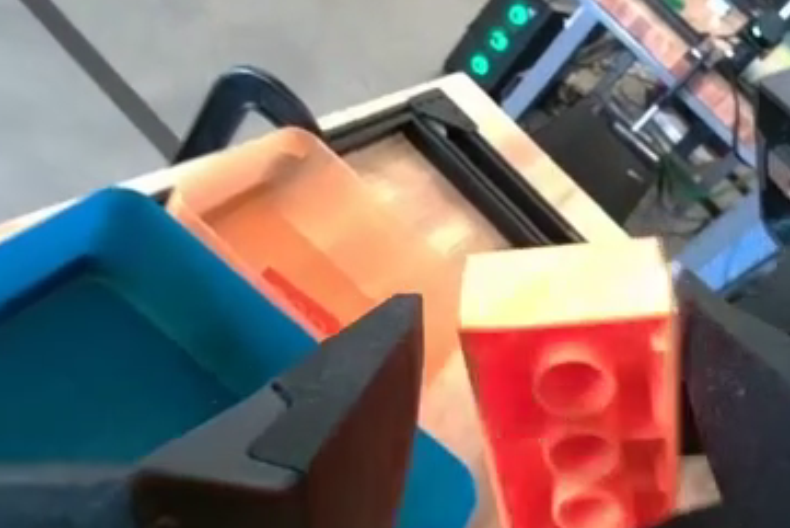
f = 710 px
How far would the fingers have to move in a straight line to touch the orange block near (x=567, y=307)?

0.5 centimetres.

